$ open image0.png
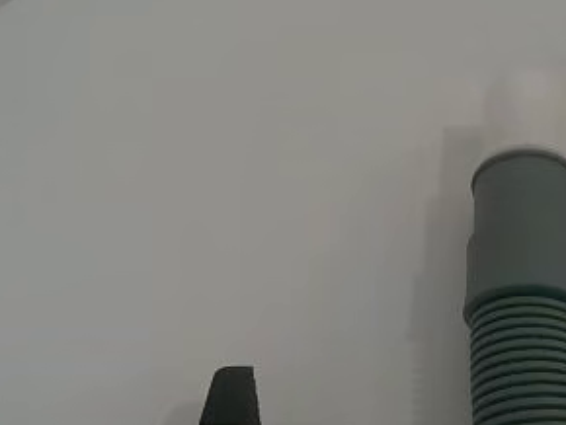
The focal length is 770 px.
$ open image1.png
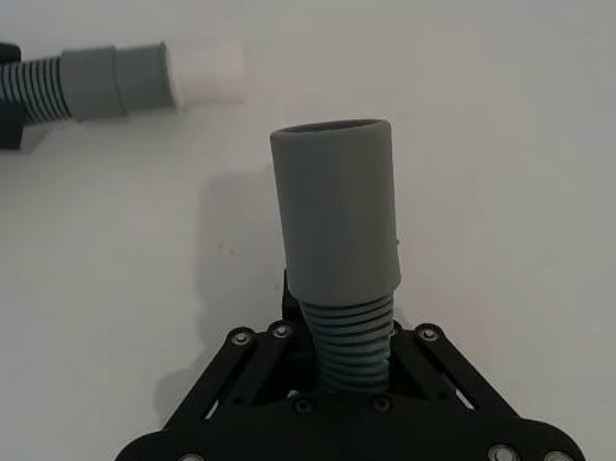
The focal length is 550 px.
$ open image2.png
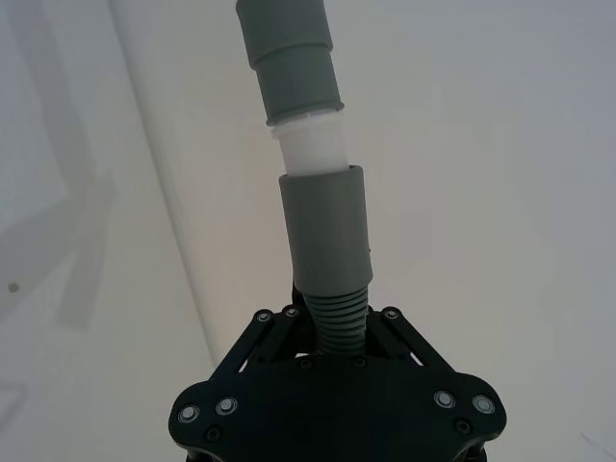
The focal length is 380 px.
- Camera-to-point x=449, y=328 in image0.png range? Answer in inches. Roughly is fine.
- 6 inches
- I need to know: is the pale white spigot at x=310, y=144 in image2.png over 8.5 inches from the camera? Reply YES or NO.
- NO
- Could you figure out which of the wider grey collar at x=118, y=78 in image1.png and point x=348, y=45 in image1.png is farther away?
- Point x=348, y=45 in image1.png
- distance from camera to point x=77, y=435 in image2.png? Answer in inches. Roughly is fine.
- 8 inches
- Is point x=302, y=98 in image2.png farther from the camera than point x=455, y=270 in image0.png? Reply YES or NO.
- NO
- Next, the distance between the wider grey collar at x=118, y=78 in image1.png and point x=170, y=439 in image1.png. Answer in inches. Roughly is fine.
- 5 inches
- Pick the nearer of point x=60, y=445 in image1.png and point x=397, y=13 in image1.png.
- Point x=60, y=445 in image1.png
